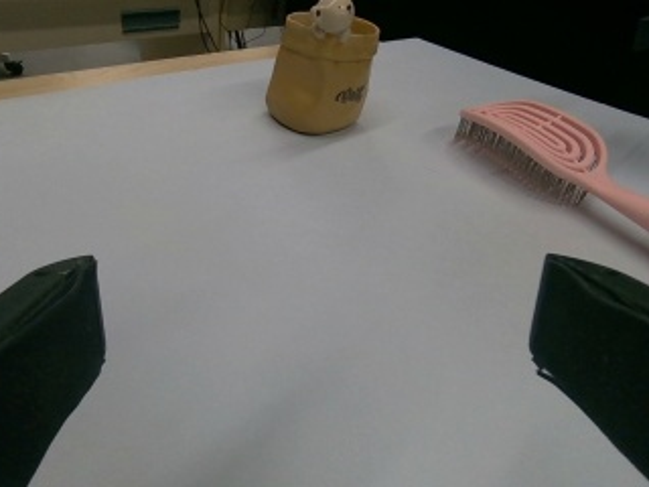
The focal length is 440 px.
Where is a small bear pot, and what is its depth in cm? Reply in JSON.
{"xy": [321, 67], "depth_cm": 32.5}
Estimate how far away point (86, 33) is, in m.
1.351
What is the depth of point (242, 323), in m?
0.199
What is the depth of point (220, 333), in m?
0.192
